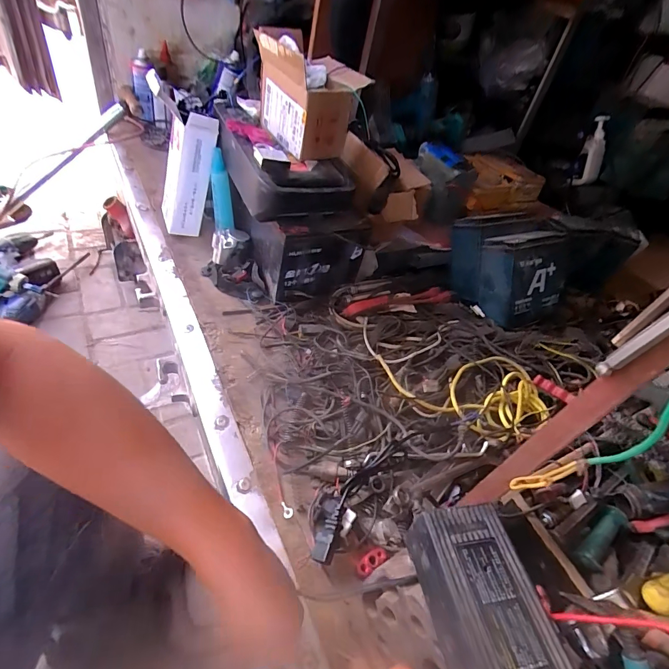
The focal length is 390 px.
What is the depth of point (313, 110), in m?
0.606
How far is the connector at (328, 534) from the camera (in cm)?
47.6
